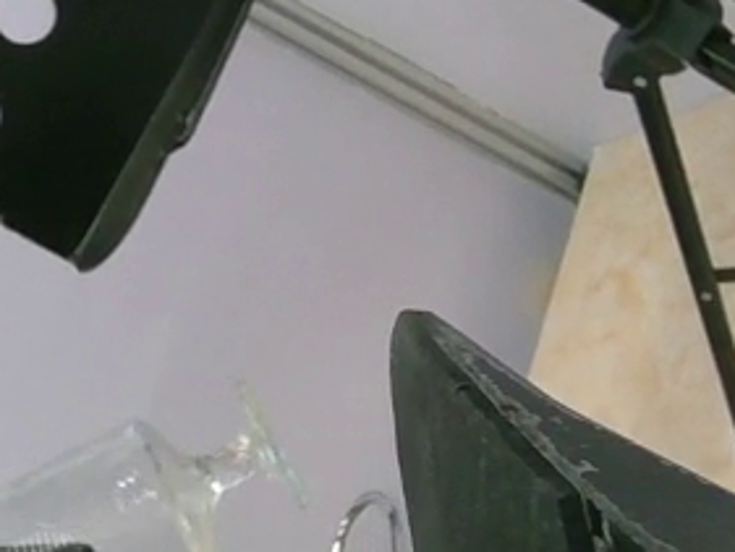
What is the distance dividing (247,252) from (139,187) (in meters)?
0.577

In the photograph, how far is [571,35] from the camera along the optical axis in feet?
3.075

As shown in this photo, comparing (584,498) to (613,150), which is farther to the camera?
(613,150)

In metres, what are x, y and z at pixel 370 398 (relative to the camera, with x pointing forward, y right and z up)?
(0.999, -0.002, -0.104)

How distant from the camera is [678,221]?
0.591 m

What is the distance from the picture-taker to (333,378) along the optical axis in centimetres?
98.7

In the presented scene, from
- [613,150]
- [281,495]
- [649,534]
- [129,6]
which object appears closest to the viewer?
[649,534]

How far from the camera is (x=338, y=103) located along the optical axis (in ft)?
3.392

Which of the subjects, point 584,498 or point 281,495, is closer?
point 584,498

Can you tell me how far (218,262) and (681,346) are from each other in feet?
1.196

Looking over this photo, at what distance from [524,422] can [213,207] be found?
86.9 centimetres

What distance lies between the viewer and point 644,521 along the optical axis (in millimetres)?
86

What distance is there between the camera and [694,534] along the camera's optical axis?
0.084m

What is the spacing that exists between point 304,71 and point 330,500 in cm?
37.6

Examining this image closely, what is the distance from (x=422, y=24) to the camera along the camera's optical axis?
98.3 centimetres

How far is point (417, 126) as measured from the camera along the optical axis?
1.068 meters

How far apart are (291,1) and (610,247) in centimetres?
34.6

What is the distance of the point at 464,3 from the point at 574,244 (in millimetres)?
239

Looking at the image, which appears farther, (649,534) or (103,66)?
(103,66)

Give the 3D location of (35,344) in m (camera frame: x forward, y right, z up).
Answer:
(0.872, -0.262, -0.054)

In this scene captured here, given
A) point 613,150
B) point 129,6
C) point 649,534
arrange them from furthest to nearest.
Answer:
point 613,150 → point 129,6 → point 649,534

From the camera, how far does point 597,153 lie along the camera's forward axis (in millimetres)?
1072

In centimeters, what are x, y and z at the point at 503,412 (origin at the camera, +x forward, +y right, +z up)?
(11.0, 1.2, -1.2)
